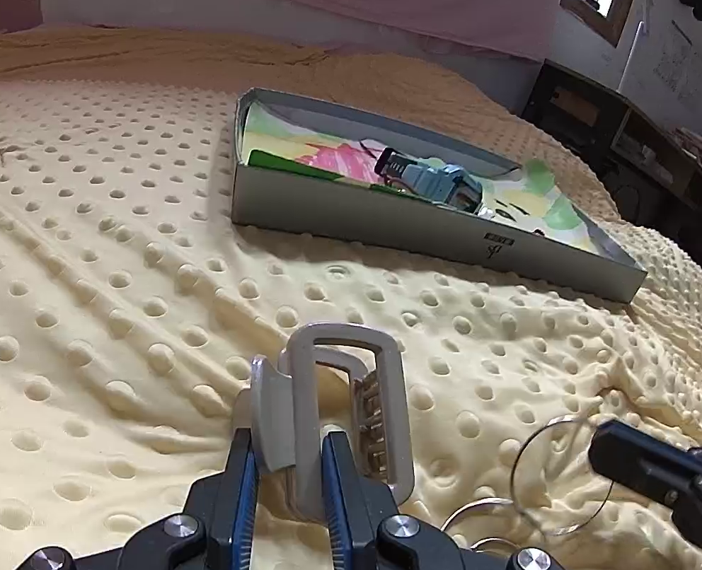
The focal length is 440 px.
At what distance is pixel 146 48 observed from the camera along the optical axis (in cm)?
79.3

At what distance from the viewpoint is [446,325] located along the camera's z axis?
0.21 metres

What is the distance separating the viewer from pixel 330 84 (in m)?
0.88

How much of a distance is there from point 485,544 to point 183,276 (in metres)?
0.16

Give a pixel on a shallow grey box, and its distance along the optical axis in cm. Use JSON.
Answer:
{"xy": [410, 223], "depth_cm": 25.2}

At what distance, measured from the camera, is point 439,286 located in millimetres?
231

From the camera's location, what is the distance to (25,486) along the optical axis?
81 mm

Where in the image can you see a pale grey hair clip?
(332, 421)

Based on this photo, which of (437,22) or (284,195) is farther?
(437,22)

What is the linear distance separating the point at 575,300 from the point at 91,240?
0.31m

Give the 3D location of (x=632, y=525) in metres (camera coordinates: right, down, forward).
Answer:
(0.127, 0.097, 0.138)

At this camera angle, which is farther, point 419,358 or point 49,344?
point 419,358

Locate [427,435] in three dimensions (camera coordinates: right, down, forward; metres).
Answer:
(0.030, 0.055, 0.154)

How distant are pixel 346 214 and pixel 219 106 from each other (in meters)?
0.26

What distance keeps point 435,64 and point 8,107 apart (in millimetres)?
985

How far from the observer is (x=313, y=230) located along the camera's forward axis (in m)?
0.24

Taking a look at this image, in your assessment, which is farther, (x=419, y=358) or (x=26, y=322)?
(x=419, y=358)

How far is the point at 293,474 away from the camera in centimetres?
10.3

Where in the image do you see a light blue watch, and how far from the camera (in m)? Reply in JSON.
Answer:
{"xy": [438, 184], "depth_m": 0.282}

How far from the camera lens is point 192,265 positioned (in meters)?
0.18
